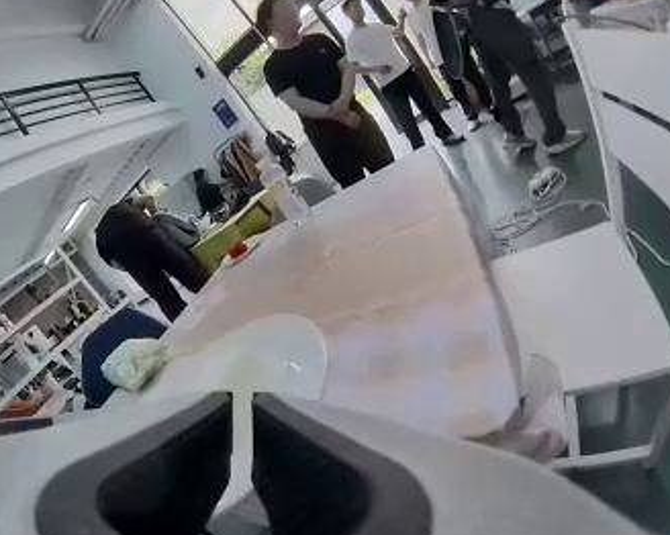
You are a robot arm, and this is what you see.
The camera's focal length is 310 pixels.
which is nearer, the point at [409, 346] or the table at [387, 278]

point at [409, 346]

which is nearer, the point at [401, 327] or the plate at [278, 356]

point at [401, 327]

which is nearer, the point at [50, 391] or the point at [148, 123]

point at [50, 391]

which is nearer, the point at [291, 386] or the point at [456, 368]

point at [456, 368]

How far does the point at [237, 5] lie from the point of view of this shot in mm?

3508

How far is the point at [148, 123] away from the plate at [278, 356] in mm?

4897

